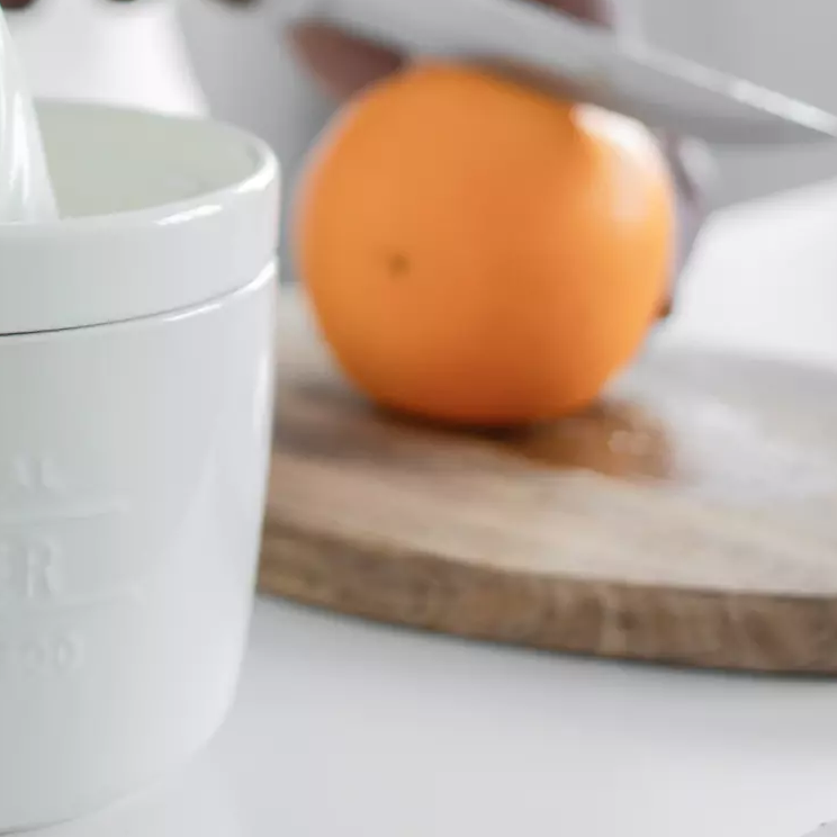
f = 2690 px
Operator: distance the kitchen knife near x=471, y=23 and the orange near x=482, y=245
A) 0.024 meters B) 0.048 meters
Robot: B) 0.048 meters
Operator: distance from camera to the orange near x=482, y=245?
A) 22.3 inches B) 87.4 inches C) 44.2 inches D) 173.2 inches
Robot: A) 22.3 inches
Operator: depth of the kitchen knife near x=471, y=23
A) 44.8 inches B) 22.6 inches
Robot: B) 22.6 inches
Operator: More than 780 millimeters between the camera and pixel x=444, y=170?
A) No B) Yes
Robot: A) No
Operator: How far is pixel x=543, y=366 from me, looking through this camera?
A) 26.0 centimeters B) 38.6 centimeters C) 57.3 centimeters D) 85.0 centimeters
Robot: C) 57.3 centimeters
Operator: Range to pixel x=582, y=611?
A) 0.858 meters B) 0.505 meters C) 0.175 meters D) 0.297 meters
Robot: B) 0.505 meters
